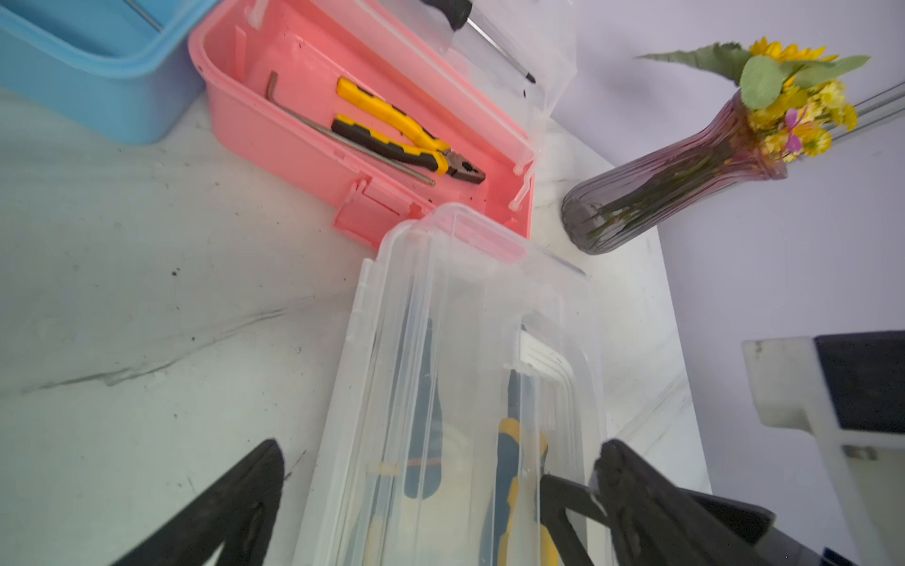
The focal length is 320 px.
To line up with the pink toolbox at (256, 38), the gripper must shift left.
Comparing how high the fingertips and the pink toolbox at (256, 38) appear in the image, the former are lower.
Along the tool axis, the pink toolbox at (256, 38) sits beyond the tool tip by 9 in.
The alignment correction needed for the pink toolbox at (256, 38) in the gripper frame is 6 in left and 5 in up.
